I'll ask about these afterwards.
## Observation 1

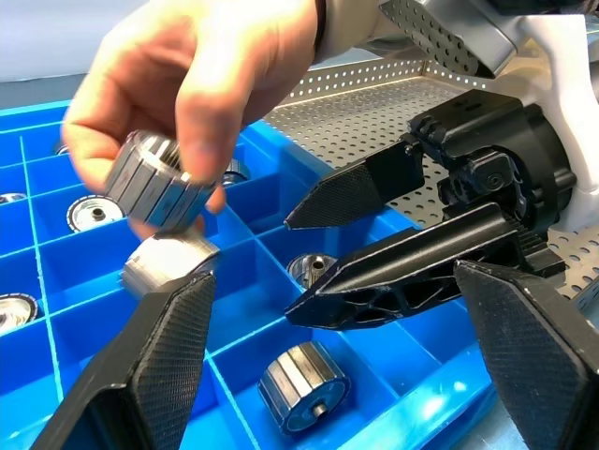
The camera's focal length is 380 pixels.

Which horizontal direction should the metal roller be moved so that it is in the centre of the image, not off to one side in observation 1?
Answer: right
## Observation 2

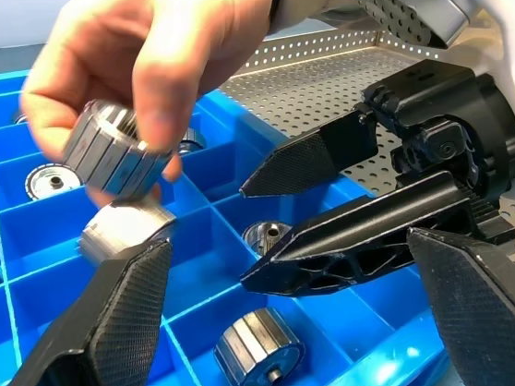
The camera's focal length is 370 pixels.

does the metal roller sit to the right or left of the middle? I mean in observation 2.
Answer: left
